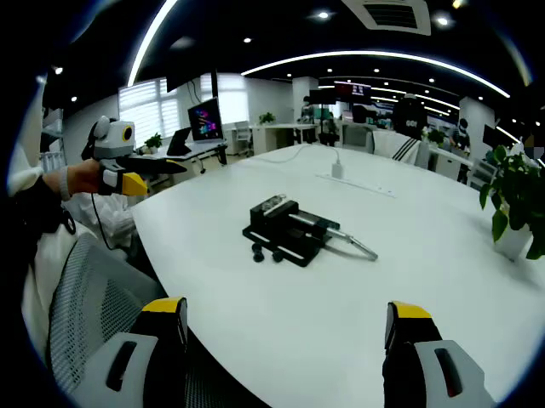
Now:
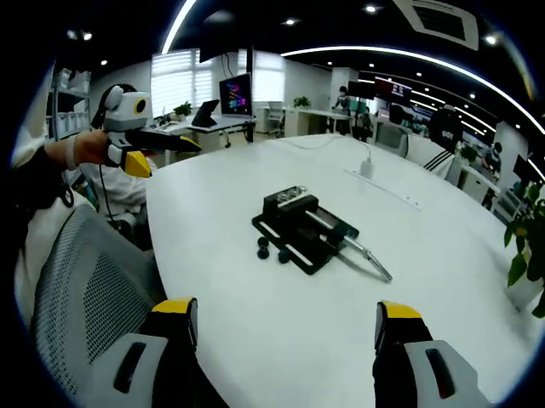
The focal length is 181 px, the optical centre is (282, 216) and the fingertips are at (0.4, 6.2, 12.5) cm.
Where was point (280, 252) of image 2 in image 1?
[273, 254]
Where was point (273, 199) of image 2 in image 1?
[259, 209]
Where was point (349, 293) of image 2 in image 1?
[341, 276]
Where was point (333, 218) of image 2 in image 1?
[314, 217]
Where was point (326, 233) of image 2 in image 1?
[310, 230]
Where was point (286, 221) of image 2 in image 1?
[273, 226]
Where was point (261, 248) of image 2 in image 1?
[257, 253]
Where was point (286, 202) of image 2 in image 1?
[270, 210]
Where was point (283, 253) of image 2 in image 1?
[277, 254]
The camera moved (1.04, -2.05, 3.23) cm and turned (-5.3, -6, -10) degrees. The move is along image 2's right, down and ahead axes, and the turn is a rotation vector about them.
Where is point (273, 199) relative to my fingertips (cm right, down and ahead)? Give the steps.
Same point in image 1: (259, 209)
Lens distortion: small
With the camera's turn undone = (259, 209) rotated by (5.3, 6, 10) degrees = (281, 190)
Parallax in y = 190 - 199 = -9 px, too small to triangulate
Depth by eye ≈ 31.0 cm
Right of the camera = (x - centre x) × depth / focal length = (273 - 282) × 31.0 / 181 = -1.5 cm
Down from the camera = (y - centre y) × depth / focal length = (199 - 216) × 31.0 / 181 = -2.9 cm
Offset = (right, down, depth) - fingertips = (-1.5, -2.9, 31.0) - (0.4, 6.2, 12.5) = (-1.9, -9.1, 18.5) cm
If I closed now, would that point be between the fingertips? no
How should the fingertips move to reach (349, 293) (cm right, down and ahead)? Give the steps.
Same point in image 1: (341, 276)
Lens distortion: too large to triangulate
Depth by eye ≈ 21.5 cm
Right of the camera ≈ 9.1 cm
Down from the camera ≈ 10.4 cm
Offset = (right, down, depth) - fingertips = (9.1, 10.4, 21.5) - (0.4, 6.2, 12.5) = (8.7, 4.2, 9.0) cm
If I closed now, would that point be between the fingertips? no
